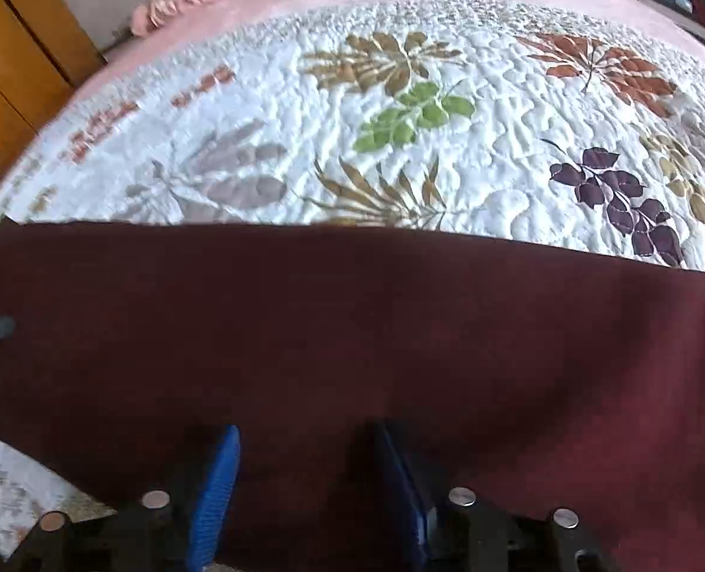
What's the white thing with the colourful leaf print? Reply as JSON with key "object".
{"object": "quilt"}

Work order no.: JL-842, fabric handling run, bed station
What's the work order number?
JL-842

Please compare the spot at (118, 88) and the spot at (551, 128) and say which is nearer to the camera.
the spot at (551, 128)

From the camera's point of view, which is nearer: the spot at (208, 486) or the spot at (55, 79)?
the spot at (208, 486)

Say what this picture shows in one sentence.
A gripper with two blue-lined fingers is over a dark maroon cloth lying on a bed with a leaf-patterned quilt.

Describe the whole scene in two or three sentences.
A dark maroon piece of fabric is spread across a bed covered with a white quilt printed with leaves in brown, green, rust, grey and purple. Two black gripper fingers with blue pads come in from the bottom edge. Pink fabric shows along the far edge of the bed, and there's orange-brown wooden furniture at the top left.

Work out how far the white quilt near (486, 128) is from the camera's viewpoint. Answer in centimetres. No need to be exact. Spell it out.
twenty centimetres

